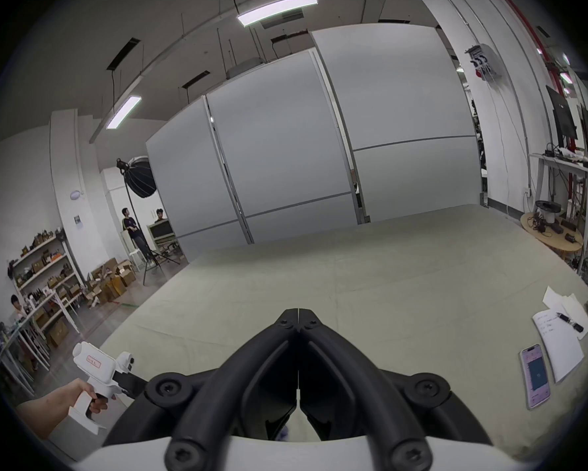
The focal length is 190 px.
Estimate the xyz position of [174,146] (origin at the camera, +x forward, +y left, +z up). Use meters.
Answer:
(1.510, 1.213, 0.891)

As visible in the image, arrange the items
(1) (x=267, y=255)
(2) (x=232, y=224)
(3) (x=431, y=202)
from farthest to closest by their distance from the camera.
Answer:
(2) (x=232, y=224)
(3) (x=431, y=202)
(1) (x=267, y=255)

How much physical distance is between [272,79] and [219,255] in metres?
1.408

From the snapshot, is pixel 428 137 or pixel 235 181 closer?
pixel 428 137

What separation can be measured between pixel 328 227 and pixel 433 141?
3.699 feet

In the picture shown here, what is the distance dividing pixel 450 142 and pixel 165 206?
2855mm

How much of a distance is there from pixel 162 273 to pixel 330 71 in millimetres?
3680

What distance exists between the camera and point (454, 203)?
3.910ft

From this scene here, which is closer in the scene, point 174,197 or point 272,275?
point 272,275

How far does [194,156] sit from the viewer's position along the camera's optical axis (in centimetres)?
151.5

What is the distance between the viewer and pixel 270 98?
1.213m

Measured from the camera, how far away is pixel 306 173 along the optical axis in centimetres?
139.5

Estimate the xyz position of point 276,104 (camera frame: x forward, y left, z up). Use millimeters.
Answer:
(1227, 140, 1009)

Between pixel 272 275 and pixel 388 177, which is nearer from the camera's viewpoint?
pixel 272 275

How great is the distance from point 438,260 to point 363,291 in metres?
0.306

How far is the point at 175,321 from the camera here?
632 millimetres

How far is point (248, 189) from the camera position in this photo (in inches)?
60.66

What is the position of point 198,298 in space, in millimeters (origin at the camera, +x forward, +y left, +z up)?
(767, 439, -289)

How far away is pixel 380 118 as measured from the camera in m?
1.108

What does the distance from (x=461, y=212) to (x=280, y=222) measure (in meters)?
1.333

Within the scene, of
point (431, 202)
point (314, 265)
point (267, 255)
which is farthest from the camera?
point (431, 202)

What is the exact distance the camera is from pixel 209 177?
1.564 metres

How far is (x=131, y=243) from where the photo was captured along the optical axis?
12.844 ft
